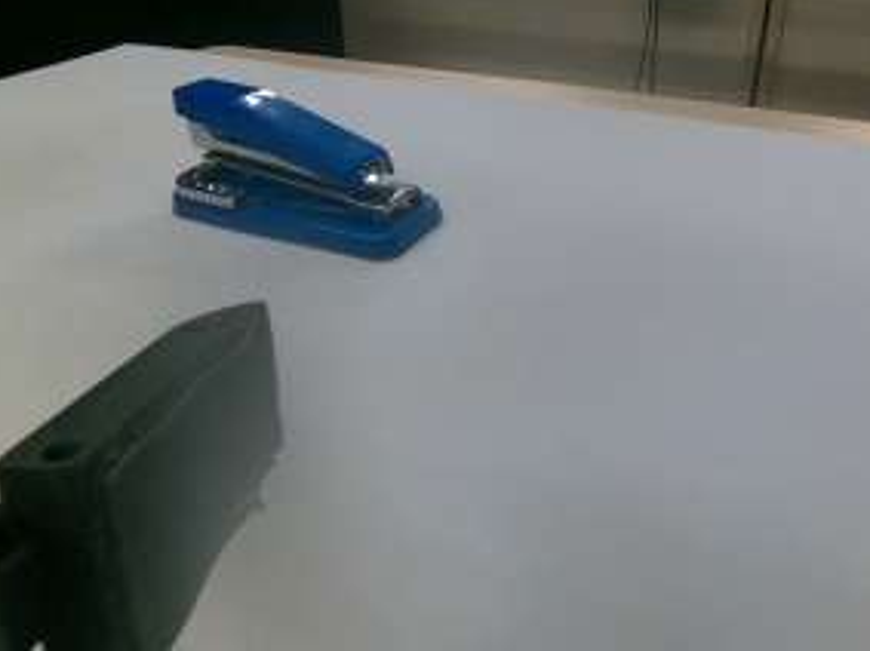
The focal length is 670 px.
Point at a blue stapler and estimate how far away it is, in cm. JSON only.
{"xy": [290, 182], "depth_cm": 30.4}
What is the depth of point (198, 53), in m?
0.586
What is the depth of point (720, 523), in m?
0.173
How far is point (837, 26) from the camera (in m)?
1.340
